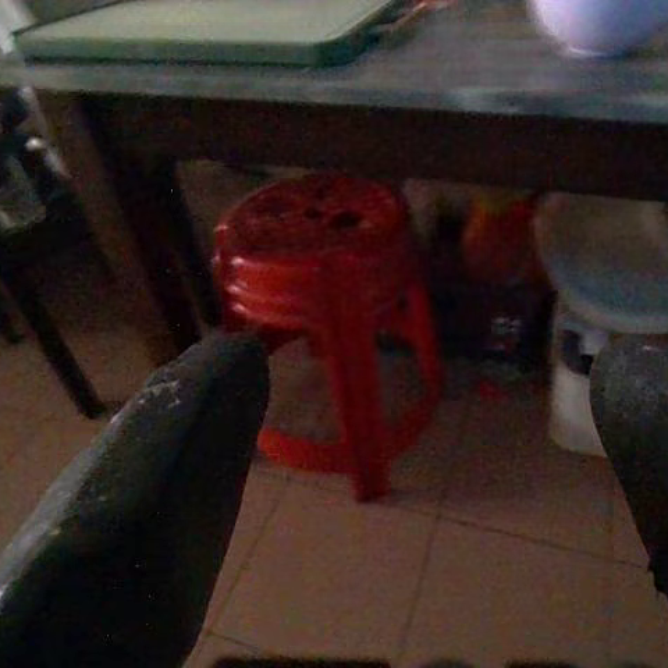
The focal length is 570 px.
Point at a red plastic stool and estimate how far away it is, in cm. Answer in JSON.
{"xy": [329, 298], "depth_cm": 73.8}
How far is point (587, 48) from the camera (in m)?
0.497
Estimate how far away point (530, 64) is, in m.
0.502
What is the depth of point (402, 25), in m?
0.597
